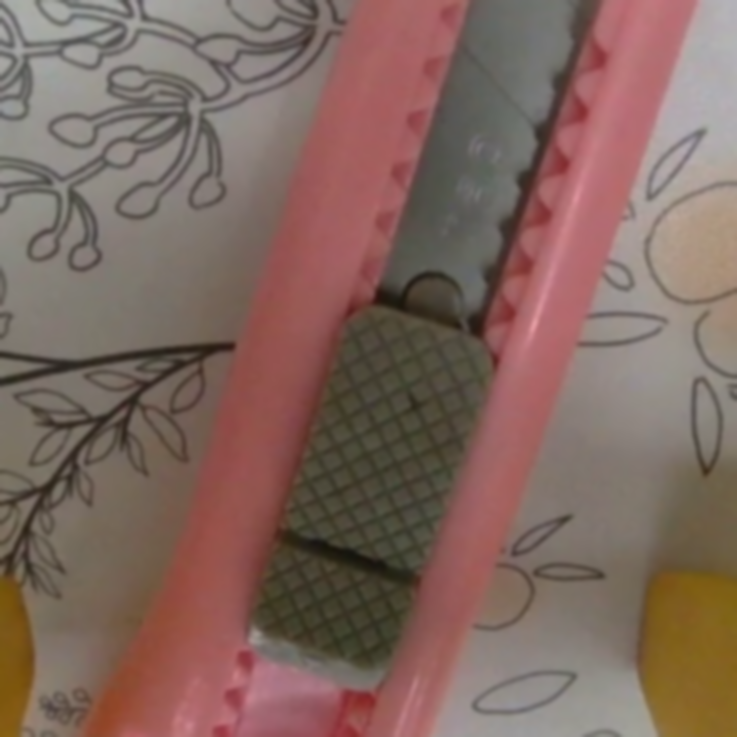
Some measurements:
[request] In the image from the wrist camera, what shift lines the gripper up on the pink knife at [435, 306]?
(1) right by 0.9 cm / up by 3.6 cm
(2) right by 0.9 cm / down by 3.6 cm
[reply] (1) right by 0.9 cm / up by 3.6 cm
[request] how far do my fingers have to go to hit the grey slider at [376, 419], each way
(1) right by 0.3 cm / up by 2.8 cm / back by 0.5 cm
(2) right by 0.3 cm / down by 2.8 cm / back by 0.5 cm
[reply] (1) right by 0.3 cm / up by 2.8 cm / back by 0.5 cm
